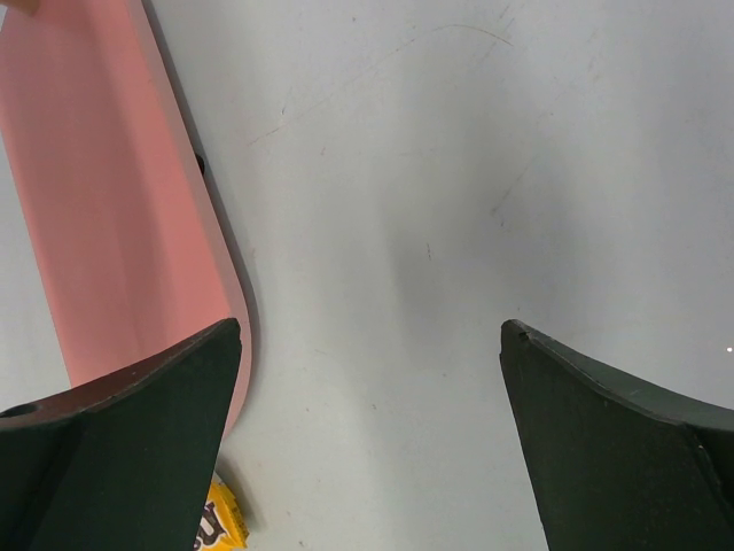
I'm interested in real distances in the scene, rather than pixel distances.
- the spot at 162,484 ↔ the spot at 239,521 distance: 226 millimetres.
- point-to-point distance the spot at 372,294–the shelf board at pixel 115,207: 196 millimetres.
- farther item, the spot at 155,377 vs the shelf board at pixel 115,207: The shelf board at pixel 115,207.
- the spot at 333,462-the spot at 491,436 closer to camera: The spot at 491,436.
